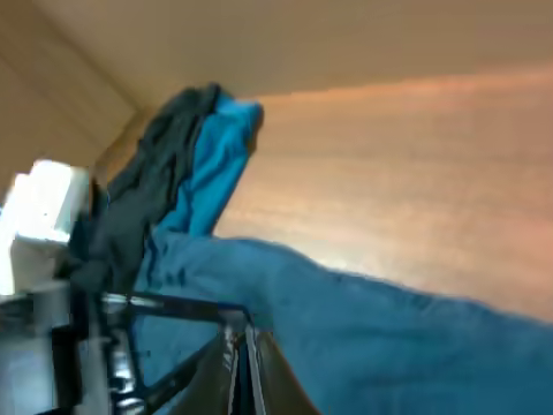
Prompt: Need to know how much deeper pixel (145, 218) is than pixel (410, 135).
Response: ~96 millimetres.

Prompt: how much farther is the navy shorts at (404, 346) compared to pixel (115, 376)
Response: ~60 millimetres.

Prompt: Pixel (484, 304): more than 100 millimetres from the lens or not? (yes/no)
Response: Yes.

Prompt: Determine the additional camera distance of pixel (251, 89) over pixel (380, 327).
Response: ~286 millimetres.

